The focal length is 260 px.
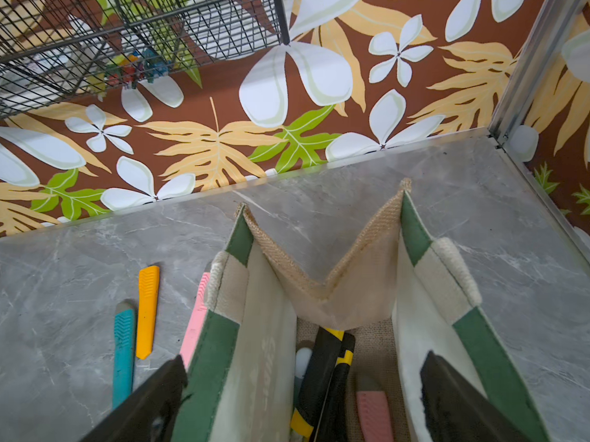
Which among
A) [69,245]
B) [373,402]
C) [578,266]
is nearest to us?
[373,402]

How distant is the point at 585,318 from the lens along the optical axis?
0.315m

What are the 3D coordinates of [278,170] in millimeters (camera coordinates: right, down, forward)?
(-34, -101, 568)

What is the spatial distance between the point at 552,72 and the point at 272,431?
60.3cm

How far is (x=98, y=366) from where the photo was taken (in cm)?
40.4

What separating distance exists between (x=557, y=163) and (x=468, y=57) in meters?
0.216

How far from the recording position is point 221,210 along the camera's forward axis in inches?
20.55

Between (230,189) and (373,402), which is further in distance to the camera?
(230,189)

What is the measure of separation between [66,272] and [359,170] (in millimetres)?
600

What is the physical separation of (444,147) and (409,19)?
21.8cm

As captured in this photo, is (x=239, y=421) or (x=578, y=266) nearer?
(x=239, y=421)

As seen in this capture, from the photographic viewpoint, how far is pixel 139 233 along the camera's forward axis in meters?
0.532

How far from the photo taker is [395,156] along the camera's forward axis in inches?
20.01

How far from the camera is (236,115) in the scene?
0.462 m

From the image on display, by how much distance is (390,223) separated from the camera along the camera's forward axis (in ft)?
0.621

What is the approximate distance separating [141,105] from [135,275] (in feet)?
0.905

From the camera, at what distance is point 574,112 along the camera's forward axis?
388 mm

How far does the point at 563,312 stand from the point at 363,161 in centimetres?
34.9

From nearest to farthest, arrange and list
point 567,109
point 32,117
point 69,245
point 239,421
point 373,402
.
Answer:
1. point 239,421
2. point 373,402
3. point 567,109
4. point 32,117
5. point 69,245

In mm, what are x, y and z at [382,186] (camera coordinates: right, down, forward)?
(158, -58, 477)

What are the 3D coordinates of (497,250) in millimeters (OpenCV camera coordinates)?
(291, 40, 377)

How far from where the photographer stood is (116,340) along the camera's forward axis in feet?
1.334

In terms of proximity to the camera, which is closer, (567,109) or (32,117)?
(567,109)
